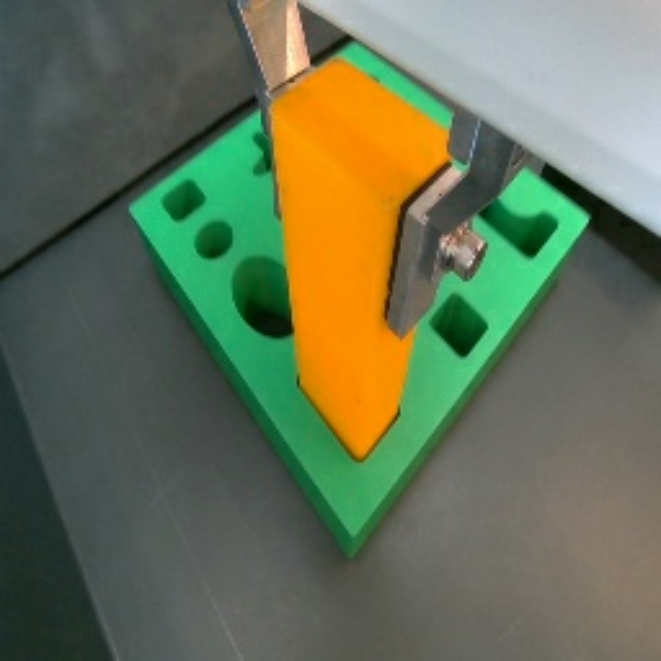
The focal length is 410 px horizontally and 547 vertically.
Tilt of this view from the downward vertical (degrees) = 33 degrees
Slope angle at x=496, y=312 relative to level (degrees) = 1 degree
